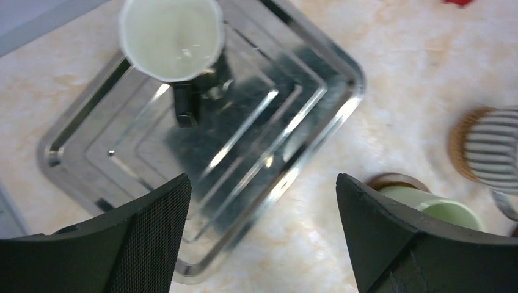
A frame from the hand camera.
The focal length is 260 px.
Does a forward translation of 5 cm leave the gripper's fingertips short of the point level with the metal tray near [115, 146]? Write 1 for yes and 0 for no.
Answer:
1
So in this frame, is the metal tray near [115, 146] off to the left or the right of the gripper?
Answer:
Left.
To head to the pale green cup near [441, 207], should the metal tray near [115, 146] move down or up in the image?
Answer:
Down.
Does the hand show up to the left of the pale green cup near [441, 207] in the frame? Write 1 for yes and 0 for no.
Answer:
1
